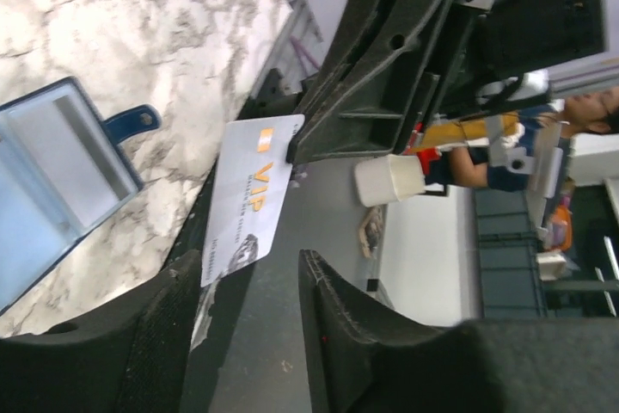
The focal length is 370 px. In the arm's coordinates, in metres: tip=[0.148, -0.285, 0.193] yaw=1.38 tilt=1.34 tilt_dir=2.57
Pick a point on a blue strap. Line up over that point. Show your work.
Blue strap: pixel (136, 120)
Where the gripper would land: (32, 276)
Offset right in the image ≈ 0.057 m
Offset up in the image ≈ 0.132 m
Image right, in the arm's axes = (cos(yaw), sin(yaw)) = (cos(1.38), sin(1.38)) = (0.190, 0.982)
Image up, in the arm's axes = (-sin(yaw), cos(yaw)) = (-0.982, 0.190)
Move = offset right * image right + offset up * image up = 0.057 * (0.190, 0.982) + 0.132 * (-0.982, 0.190) = (-0.119, 0.081) m
New position = tip + move = (0.148, -0.285) + (-0.119, 0.081) = (0.029, -0.204) m
Distance to move = sqrt((-0.119)^2 + 0.081^2) = 0.144 m
Lined up to begin with (within 0.02 m)? 0.144 >= 0.02, so no
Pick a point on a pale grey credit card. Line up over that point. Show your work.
Pale grey credit card: pixel (252, 168)
Where the gripper would land: (32, 276)
Offset right in the image ≈ 0.010 m
Offset up in the image ≈ 0.043 m
Image right, in the arm's axes = (cos(yaw), sin(yaw)) = (cos(1.38), sin(1.38)) = (0.190, 0.982)
Image up, in the arm's axes = (-sin(yaw), cos(yaw)) = (-0.982, 0.190)
Move = offset right * image right + offset up * image up = 0.010 * (0.190, 0.982) + 0.043 * (-0.982, 0.190) = (-0.040, 0.018) m
New position = tip + move = (0.148, -0.285) + (-0.040, 0.018) = (0.108, -0.267) m
Distance to move = sqrt((-0.040)^2 + 0.018^2) = 0.044 m
Lined up to begin with (within 0.02 m)? 0.044 >= 0.02, so no
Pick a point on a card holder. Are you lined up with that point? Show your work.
Card holder: pixel (16, 180)
Where the gripper would land: (32, 276)
Offset right in the image ≈ -0.019 m
Offset up in the image ≈ 0.061 m
Image right, in the arm's axes = (cos(yaw), sin(yaw)) = (cos(1.38), sin(1.38)) = (0.190, 0.982)
Image up, in the arm's axes = (-sin(yaw), cos(yaw)) = (-0.982, 0.190)
Move = offset right * image right + offset up * image up = -0.019 * (0.190, 0.982) + 0.061 * (-0.982, 0.190) = (-0.064, -0.007) m
New position = tip + move = (0.148, -0.285) + (-0.064, -0.007) = (0.084, -0.292) m
Distance to move = sqrt((-0.064)^2 + (-0.007)^2) = 0.064 m
Lined up (within 0.02 m)? 0.064 >= 0.02, so no
